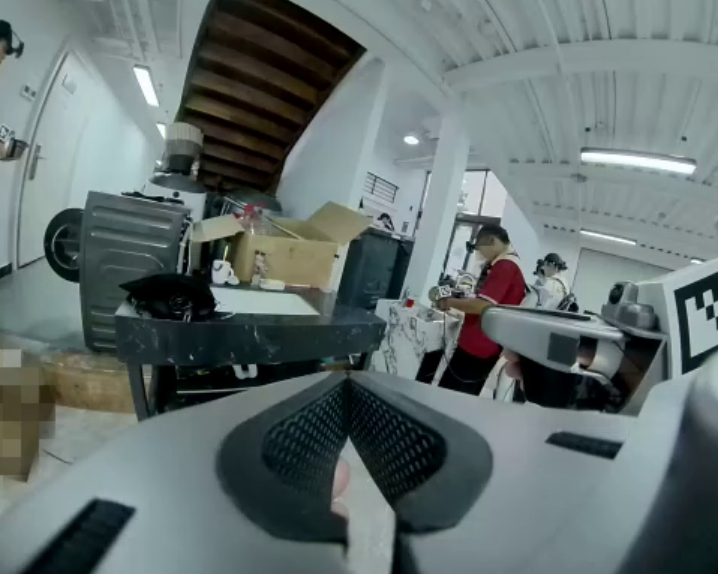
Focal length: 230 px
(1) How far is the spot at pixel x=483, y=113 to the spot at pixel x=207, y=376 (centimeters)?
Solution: Looks like 339.9 centimeters.
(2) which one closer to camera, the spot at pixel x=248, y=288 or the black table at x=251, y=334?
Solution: The black table at x=251, y=334 sits closer.
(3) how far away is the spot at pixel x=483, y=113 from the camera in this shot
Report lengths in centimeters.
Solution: About 195.1 centimeters.
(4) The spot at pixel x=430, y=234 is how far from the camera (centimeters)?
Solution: About 201.8 centimeters from the camera.
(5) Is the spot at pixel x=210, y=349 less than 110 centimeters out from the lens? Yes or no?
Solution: Yes
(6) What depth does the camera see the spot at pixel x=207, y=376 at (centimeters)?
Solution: Depth: 98.0 centimeters.
